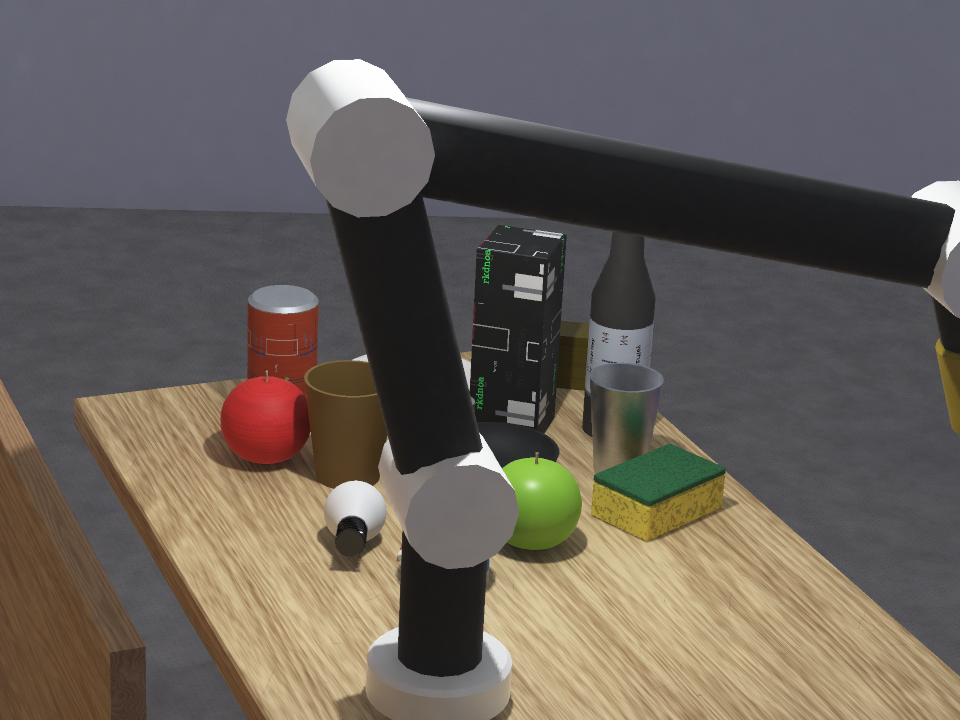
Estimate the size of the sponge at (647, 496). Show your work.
Real span: about 12.2 cm
Edge pixels: (596, 517), (722, 466)
Apparent span = sqrt((722 - 596)^2 + (517 - 466)^2) = 136 px
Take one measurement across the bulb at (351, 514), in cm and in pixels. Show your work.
Real span: about 5.2 cm
Edge pixels: (329, 495), (375, 535)
Apparent span = sqrt((375 - 329)^2 + (535 - 495)^2) = 61 px
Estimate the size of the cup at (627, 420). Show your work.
Real span: about 9.2 cm
Edge pixels: (627, 363), (627, 460)
Apparent span = 460 - 363 = 97 px
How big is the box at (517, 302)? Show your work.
Real span: about 18.1 cm
Edge pixels: (509, 422), (522, 228)
Apparent span = sqrt((522 - 509)^2 + (422 - 228)^2) = 194 px
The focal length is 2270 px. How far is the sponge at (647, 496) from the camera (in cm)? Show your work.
Depth = focal length * real span / apparent span = 2270 * 12.2 / 136 = 203.6 cm
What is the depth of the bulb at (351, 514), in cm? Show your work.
Depth = focal length * real span / apparent span = 2270 * 5.2 / 61 = 193.5 cm
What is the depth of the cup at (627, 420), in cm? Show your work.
Depth = focal length * real span / apparent span = 2270 * 9.2 / 97 = 215.3 cm
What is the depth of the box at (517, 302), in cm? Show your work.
Depth = focal length * real span / apparent span = 2270 * 18.1 / 194 = 211.8 cm
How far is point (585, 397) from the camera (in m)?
2.16
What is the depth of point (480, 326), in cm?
210.0
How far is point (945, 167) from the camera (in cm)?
462.0
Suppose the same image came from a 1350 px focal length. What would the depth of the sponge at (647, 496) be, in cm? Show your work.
Depth = focal length * real span / apparent span = 1350 * 12.2 / 136 = 121.1 cm
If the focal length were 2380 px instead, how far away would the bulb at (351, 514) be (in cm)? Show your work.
Depth = focal length * real span / apparent span = 2380 * 5.2 / 61 = 202.9 cm
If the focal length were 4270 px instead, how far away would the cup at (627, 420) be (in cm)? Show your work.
Depth = focal length * real span / apparent span = 4270 * 9.2 / 97 = 405.0 cm
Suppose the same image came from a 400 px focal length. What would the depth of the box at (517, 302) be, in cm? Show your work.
Depth = focal length * real span / apparent span = 400 * 18.1 / 194 = 37.3 cm
